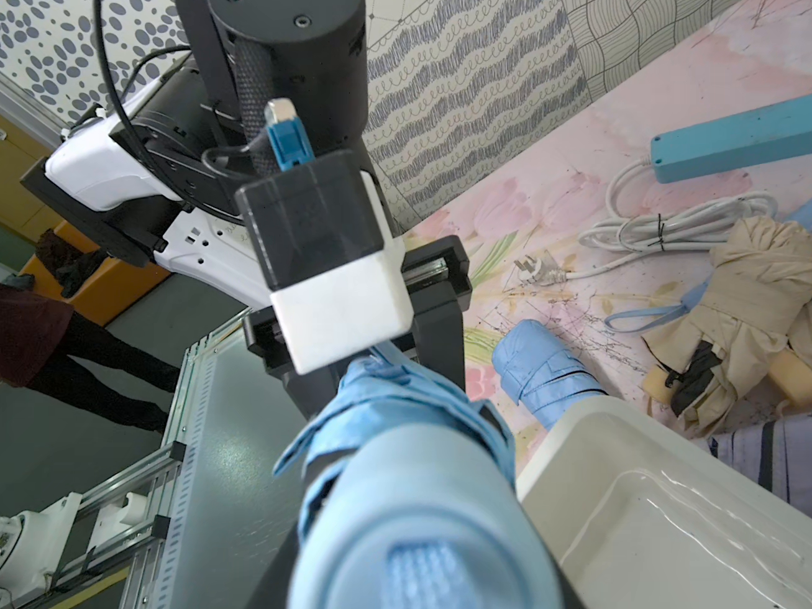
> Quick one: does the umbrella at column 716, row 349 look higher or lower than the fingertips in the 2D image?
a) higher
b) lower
a
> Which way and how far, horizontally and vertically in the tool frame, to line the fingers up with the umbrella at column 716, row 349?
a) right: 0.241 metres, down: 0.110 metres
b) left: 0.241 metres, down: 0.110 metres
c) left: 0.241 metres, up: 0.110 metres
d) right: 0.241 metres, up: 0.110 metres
a
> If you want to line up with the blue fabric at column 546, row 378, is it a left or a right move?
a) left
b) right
b
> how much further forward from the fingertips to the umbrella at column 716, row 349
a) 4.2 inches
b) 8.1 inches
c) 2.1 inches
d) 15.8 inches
b
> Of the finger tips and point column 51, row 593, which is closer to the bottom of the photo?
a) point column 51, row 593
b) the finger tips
a
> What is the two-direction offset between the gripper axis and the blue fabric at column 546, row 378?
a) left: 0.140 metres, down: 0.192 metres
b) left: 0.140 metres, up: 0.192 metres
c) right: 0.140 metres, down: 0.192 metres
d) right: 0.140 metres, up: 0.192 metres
c
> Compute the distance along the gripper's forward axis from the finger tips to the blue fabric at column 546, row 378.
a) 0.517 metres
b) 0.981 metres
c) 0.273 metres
c
